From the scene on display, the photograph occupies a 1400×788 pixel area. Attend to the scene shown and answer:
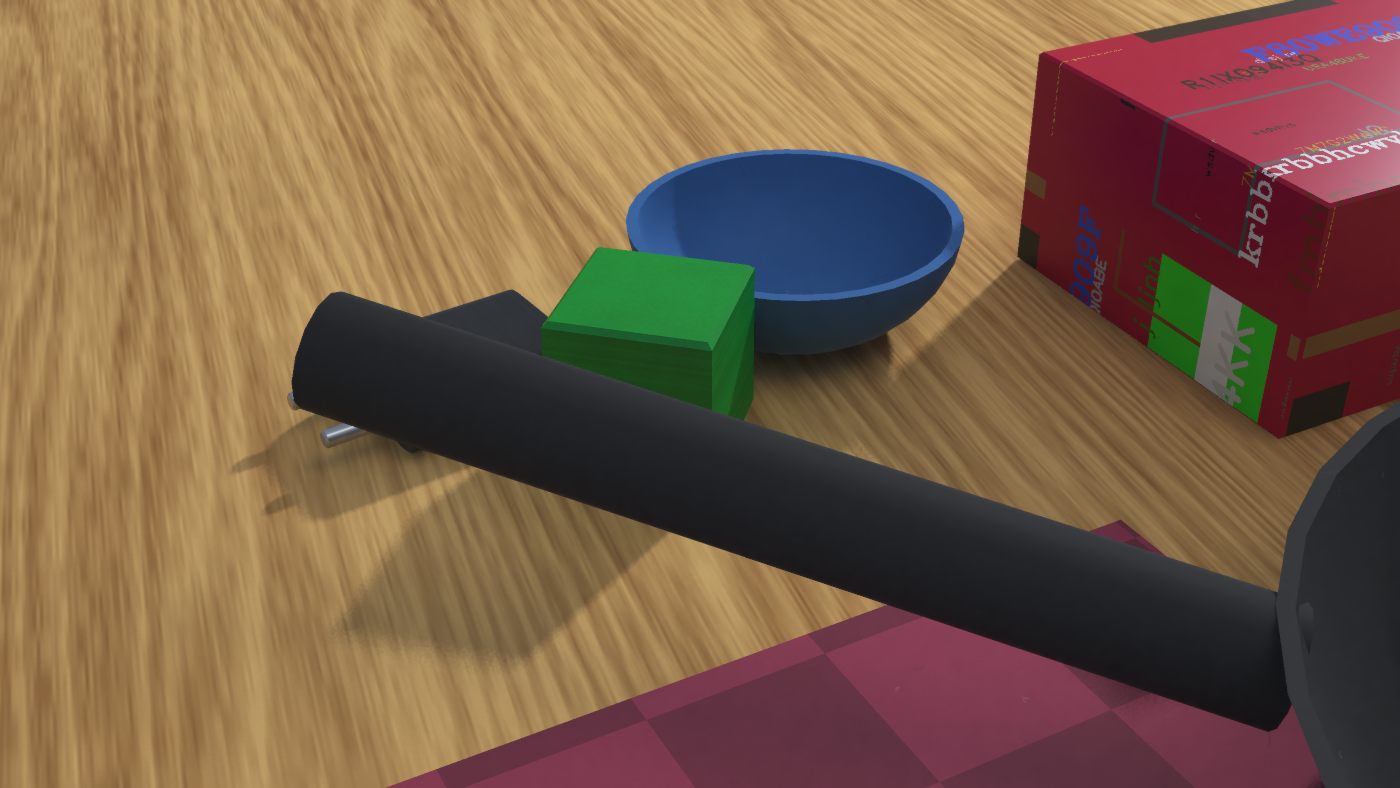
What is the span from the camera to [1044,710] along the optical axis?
0.31 m

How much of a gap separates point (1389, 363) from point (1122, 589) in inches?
6.41

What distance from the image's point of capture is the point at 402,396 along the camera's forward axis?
0.28 m

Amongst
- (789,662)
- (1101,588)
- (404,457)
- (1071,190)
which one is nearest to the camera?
(1101,588)

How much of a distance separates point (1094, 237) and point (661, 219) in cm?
11.3

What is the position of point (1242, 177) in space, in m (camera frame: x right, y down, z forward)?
(0.122, -0.049, 0.374)

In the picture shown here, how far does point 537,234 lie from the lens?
477mm

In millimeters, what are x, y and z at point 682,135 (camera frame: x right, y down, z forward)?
(-6, -83, 536)

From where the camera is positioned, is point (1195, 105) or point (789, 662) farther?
point (1195, 105)

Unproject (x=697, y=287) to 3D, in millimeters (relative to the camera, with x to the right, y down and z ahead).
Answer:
(-1, -24, 370)

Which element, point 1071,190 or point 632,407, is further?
point 1071,190

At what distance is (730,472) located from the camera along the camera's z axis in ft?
0.89

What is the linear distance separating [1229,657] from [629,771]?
0.10 m

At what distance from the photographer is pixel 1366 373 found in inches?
15.27

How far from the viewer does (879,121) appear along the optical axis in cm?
54.4

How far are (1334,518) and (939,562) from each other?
76mm

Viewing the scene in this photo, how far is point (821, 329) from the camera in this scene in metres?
0.39

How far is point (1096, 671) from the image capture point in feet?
0.89

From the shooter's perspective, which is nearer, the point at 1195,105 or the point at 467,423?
the point at 467,423

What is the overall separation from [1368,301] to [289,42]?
15.62 inches

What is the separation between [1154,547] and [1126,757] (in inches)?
2.53

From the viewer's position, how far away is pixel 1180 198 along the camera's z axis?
1.295 ft

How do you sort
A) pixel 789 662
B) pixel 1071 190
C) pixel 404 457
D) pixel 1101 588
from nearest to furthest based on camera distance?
1. pixel 1101 588
2. pixel 789 662
3. pixel 404 457
4. pixel 1071 190
